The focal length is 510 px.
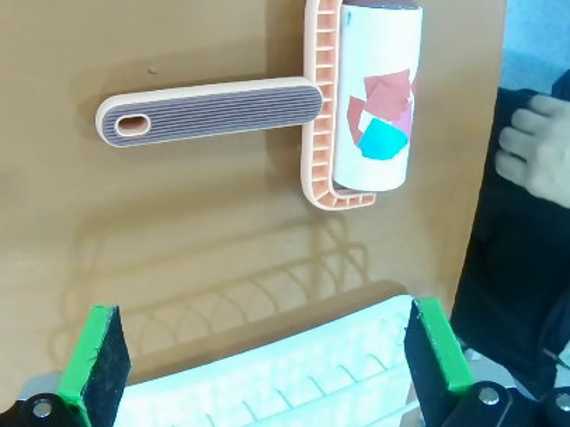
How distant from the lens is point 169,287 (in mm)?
303

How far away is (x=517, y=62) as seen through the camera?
156.6 cm

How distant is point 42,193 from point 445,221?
0.297 metres

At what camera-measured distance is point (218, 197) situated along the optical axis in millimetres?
291

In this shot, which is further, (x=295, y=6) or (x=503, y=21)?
(x=503, y=21)

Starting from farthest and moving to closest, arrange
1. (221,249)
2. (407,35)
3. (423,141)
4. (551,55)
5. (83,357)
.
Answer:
(551,55) → (423,141) → (221,249) → (407,35) → (83,357)

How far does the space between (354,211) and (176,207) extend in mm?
126

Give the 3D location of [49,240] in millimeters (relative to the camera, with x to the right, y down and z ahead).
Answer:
(-126, 16, 254)

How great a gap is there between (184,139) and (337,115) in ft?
0.278

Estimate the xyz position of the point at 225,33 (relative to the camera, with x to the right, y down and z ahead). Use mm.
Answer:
(-30, -92, 248)

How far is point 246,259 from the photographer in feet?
1.052

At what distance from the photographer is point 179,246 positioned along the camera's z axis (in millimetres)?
293

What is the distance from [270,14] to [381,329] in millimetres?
270

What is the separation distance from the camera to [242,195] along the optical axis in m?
0.297

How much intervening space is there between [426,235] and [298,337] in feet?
0.417

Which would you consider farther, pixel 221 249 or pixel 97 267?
pixel 221 249

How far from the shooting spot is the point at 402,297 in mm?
404

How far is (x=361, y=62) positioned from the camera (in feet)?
0.829

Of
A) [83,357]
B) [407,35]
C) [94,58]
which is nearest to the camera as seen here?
[83,357]

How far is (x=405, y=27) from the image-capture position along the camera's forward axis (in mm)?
246

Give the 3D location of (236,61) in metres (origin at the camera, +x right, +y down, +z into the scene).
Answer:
(-0.025, -0.080, 0.258)

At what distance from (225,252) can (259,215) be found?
0.100 feet

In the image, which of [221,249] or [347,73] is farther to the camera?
[221,249]
